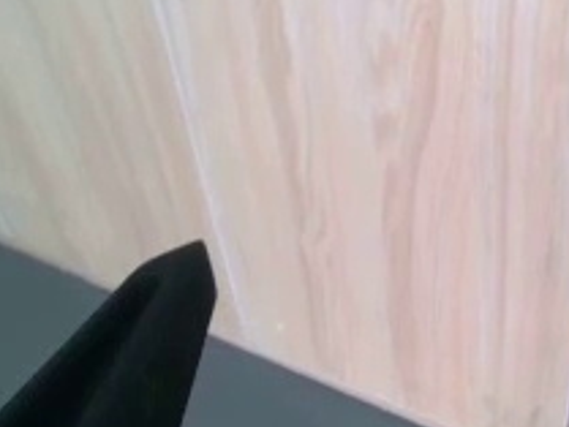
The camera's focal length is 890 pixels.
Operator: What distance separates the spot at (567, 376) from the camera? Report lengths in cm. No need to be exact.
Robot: Around 78 cm.
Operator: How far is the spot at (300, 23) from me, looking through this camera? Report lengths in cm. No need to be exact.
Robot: 70 cm.
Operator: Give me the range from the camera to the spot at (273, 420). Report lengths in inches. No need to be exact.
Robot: 41 in, roughly.
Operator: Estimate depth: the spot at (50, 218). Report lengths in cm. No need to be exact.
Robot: 111 cm from the camera.
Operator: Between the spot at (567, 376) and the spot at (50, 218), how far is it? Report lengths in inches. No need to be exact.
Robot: About 25 in, straight-line.
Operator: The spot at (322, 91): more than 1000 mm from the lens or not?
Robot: nope
